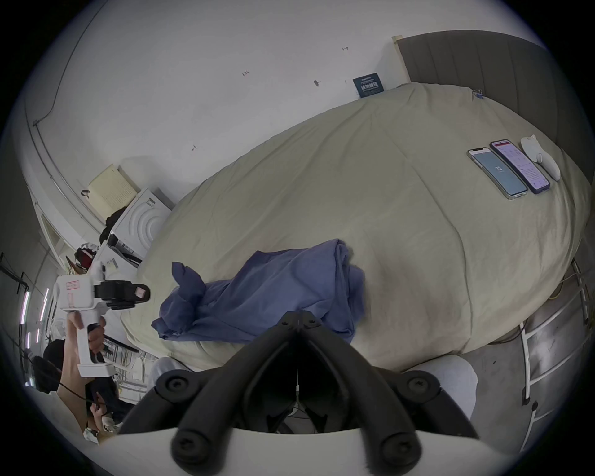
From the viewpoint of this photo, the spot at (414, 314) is 6.1 inches away.
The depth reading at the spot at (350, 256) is 9.5 inches.
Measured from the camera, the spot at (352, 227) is 10.6 inches away.
